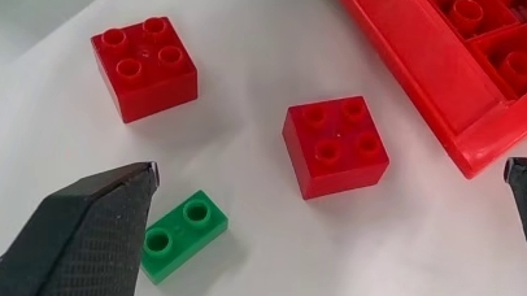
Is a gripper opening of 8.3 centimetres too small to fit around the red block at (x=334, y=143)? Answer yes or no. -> no
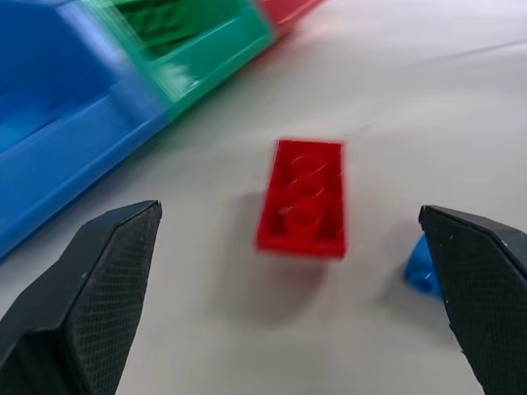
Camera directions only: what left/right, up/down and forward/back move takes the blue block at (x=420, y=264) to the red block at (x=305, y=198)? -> 3.9 centimetres to the left, 2.3 centimetres up, 1.7 centimetres forward
